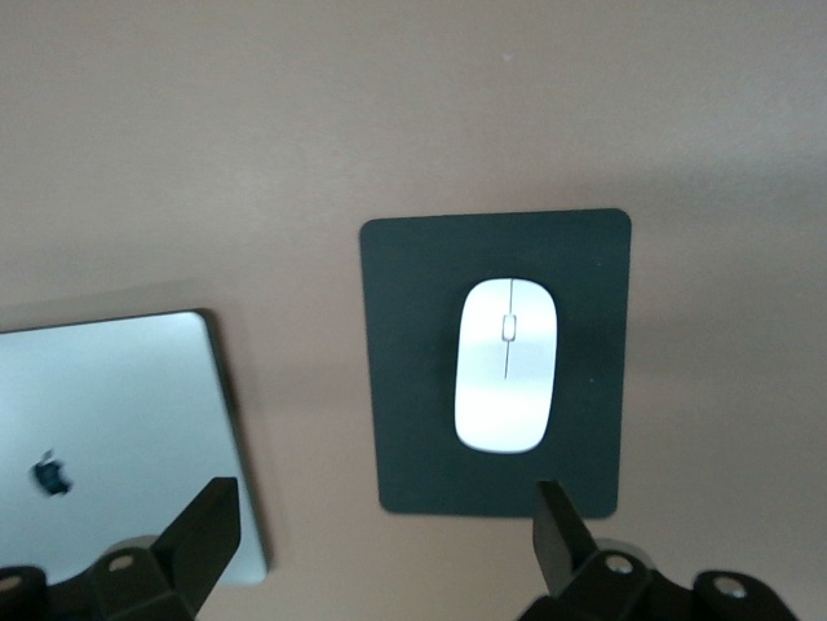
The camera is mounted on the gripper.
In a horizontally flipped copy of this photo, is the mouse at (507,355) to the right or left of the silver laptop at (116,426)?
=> Left
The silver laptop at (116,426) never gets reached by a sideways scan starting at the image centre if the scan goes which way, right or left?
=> Right
